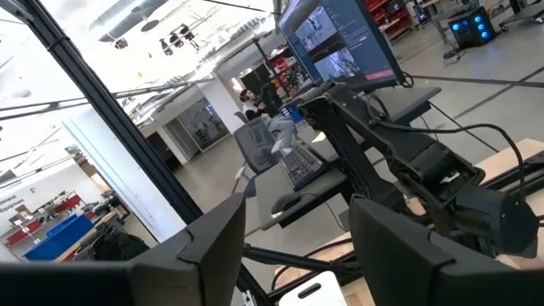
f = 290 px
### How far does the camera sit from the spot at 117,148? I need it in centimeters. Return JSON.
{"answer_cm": 370.1}

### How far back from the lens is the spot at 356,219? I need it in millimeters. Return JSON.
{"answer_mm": 98}

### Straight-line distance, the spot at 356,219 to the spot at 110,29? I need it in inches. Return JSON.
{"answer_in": 150.2}

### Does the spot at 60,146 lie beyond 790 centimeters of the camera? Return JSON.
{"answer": false}

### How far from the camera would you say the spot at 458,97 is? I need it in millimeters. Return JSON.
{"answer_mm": 3185}

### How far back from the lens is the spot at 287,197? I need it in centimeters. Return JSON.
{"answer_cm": 105.3}

